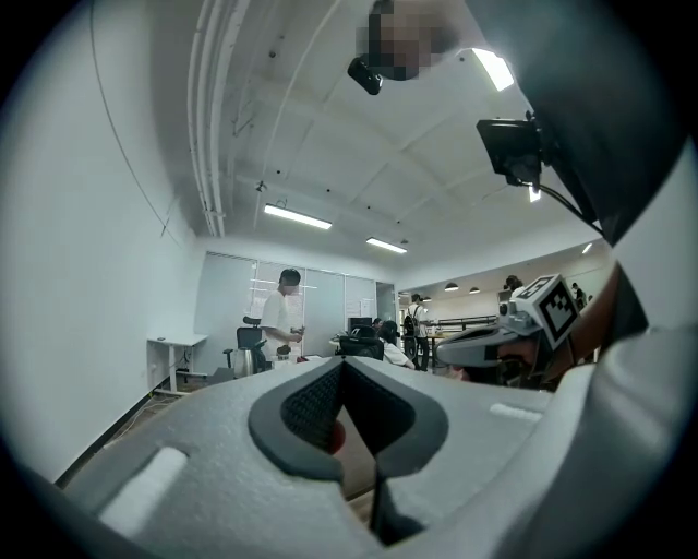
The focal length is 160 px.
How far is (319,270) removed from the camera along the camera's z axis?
4098 mm

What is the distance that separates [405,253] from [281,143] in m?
4.822

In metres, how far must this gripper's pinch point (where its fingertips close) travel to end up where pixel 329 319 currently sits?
3.997

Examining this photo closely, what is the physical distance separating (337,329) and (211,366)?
2865 mm

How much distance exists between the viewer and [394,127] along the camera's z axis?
1.946 meters

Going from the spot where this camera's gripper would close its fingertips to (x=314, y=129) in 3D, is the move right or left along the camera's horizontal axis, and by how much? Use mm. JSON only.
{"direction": "left", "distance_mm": 491}

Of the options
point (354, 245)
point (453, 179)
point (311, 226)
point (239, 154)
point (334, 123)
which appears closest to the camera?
point (334, 123)

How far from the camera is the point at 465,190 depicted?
2961 millimetres

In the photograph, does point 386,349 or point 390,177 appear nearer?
point 386,349

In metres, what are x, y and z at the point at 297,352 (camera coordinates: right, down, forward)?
(-1.071, 1.631, 3.345)

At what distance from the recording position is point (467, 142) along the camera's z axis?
6.269 feet

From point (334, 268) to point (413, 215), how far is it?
2.542 metres

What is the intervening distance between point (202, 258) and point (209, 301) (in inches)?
35.63

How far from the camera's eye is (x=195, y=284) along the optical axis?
2.546 metres

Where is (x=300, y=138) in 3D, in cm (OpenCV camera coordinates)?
(-73.0, -222.6, 212.3)

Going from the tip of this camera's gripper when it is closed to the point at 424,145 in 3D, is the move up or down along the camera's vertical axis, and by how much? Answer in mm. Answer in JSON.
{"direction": "up", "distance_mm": 2265}

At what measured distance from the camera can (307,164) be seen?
8.629ft

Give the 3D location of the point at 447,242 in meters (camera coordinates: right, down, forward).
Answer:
(2.972, -1.015, 4.349)

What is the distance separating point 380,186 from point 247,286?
11.413 ft

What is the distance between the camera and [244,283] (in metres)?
3.120

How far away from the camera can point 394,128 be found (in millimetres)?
1963

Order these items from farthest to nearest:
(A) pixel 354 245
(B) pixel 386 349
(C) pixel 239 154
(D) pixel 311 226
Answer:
(A) pixel 354 245, (D) pixel 311 226, (C) pixel 239 154, (B) pixel 386 349

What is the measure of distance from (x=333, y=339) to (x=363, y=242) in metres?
3.118

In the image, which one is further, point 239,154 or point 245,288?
point 245,288

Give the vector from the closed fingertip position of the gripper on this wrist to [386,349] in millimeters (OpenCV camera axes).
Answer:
(424, 725, 1550)

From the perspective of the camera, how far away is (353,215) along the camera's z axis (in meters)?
3.796

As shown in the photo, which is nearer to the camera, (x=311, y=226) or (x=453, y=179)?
(x=453, y=179)
